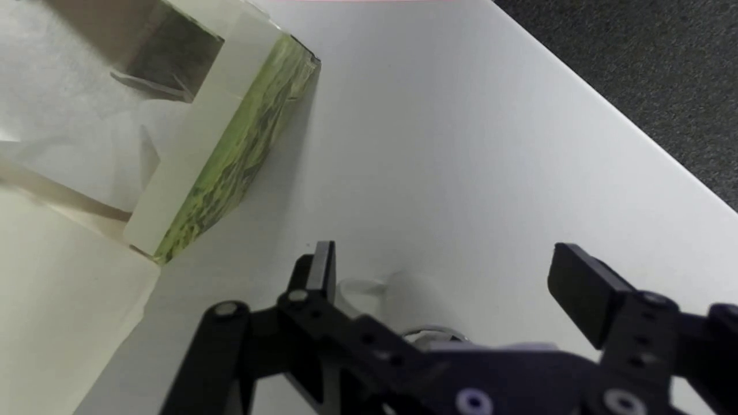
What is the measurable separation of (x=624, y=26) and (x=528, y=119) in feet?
3.89

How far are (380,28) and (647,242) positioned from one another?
0.887 ft

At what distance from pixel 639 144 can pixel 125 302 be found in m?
0.35

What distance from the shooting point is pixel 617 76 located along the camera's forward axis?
4.129ft

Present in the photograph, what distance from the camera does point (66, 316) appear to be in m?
0.21

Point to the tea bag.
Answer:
(434, 337)

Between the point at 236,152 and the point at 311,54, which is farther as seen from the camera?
the point at 311,54

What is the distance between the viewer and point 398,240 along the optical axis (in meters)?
0.35

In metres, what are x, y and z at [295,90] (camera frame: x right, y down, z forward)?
(-0.048, -0.077, 0.274)

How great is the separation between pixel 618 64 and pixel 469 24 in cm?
119.4

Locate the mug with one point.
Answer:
[418, 302]

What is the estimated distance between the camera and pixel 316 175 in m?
0.33

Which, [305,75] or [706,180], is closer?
[305,75]

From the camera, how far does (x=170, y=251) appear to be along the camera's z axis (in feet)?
0.71

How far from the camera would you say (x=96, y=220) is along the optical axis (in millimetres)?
212

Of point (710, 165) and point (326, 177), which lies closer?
point (326, 177)

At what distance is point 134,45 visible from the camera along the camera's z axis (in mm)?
233

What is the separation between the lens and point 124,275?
0.21 metres

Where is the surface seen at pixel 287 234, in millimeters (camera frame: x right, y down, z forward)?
(-67, 21, 346)
